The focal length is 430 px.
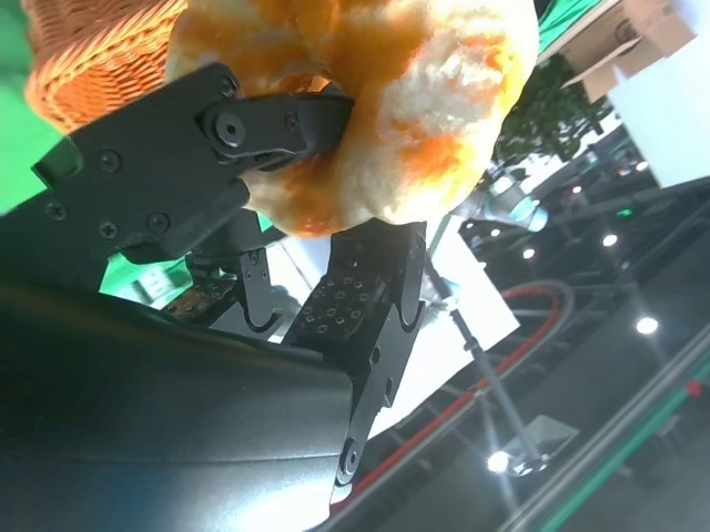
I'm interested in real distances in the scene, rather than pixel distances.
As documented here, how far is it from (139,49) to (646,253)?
528.5cm

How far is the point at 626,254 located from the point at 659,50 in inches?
134.25

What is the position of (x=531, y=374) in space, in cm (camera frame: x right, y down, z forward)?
(168.6, 107.7, 422.3)

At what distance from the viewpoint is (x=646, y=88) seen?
2.264 meters

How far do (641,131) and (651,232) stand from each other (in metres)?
2.858

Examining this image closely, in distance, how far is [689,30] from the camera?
1.907 metres

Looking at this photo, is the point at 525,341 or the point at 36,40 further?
the point at 525,341

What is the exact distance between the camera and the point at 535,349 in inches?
179.40

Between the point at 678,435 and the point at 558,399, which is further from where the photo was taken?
the point at 558,399

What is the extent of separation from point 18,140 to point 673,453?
3.268 metres

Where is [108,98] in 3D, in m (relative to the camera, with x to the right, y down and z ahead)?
(-0.213, -0.141, 0.361)

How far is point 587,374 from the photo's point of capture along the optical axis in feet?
11.866

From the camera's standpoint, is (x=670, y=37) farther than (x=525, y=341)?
No

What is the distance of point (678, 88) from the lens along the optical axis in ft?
7.037

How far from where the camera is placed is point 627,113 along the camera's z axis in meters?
2.438

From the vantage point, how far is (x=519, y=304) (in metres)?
5.392

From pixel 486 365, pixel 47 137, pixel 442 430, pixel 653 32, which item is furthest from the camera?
pixel 442 430

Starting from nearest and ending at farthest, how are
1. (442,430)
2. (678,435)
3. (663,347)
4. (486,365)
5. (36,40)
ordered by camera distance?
(36,40) → (486,365) → (678,435) → (663,347) → (442,430)

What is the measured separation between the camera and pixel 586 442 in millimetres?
2990

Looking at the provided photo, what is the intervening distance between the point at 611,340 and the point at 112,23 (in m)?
4.313

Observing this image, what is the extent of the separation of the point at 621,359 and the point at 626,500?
1294 mm

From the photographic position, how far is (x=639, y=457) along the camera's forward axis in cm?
264.3

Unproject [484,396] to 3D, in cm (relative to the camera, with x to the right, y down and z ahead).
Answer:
(125.8, 134.0, 437.5)
